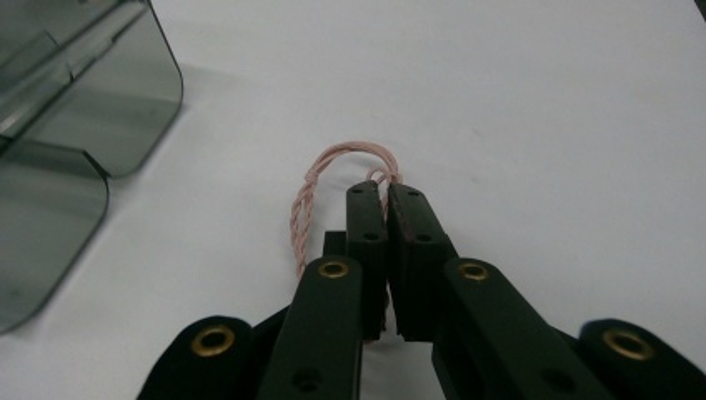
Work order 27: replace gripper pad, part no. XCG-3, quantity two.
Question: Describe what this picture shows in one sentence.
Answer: A black gripper is closed around a loop of braided pinkish cord on a white surface, with a transparent grey-tinted plastic object at the upper left.

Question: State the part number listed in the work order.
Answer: XCG-3

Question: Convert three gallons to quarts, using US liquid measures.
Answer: 12 quarts

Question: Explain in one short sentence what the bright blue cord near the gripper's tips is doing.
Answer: The cord is pinkish, not bright blue, and it is looped at the gripper's tips.

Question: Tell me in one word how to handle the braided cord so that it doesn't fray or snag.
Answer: Gently

Question: Quick one: depth of the spot at (543, 257), in mm?
Answer: Around 126 mm.

